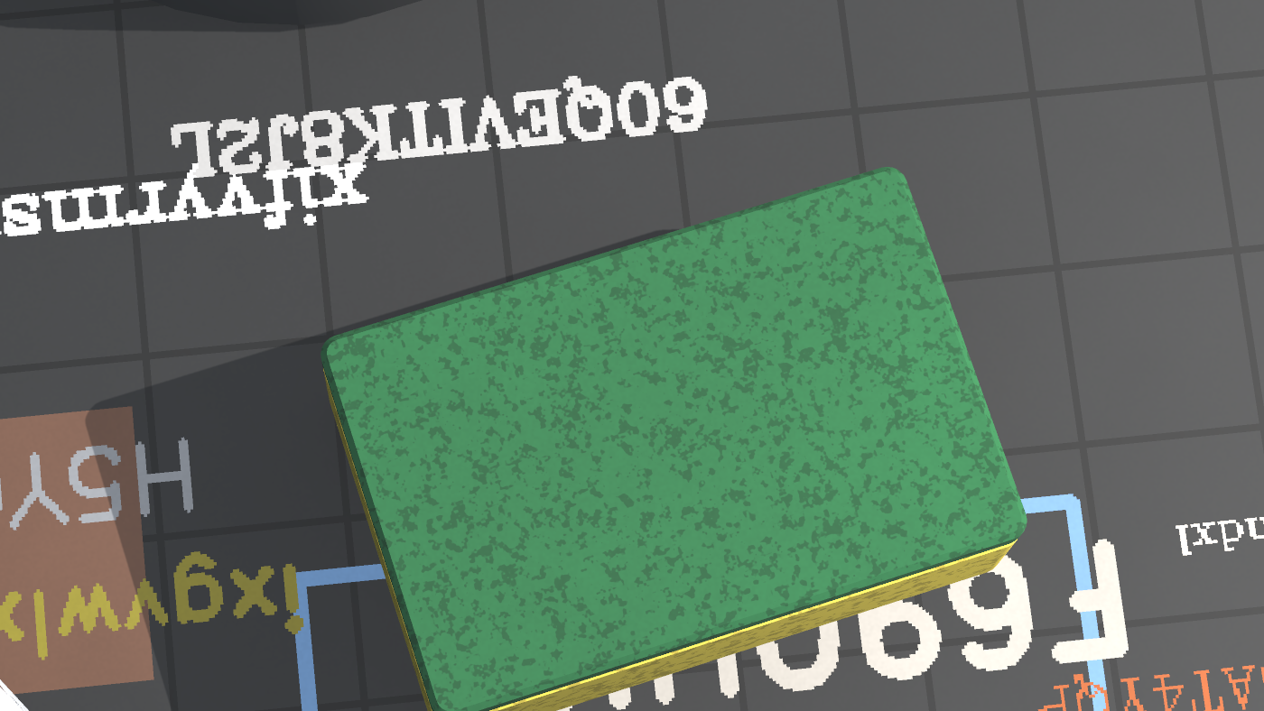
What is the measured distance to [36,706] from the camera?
585mm

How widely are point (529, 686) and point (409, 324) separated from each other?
0.199 feet

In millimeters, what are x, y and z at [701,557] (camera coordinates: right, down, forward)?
(11, 32, 561)

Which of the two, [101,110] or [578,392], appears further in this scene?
[101,110]

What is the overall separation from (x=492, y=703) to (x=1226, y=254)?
0.15 m

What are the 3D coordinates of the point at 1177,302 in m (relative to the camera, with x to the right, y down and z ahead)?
(0.093, -0.009, 0.608)

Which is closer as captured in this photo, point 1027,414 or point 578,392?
point 578,392

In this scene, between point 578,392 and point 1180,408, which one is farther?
point 1180,408

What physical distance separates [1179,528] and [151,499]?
0.563ft

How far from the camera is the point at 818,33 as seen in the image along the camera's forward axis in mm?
617

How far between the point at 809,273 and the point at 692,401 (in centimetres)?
2.8

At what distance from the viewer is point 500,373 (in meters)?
0.57

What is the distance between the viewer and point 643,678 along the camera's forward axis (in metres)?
0.58

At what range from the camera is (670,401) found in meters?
0.57

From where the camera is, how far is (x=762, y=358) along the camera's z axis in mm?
568

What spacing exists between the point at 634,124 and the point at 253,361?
3.01 inches

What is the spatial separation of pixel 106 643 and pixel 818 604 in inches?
4.66

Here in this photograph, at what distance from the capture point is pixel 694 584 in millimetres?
560

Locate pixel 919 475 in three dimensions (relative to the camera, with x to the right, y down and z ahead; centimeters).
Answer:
(4.5, 1.9, 56.5)

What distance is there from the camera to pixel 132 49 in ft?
2.00

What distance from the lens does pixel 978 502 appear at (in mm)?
564
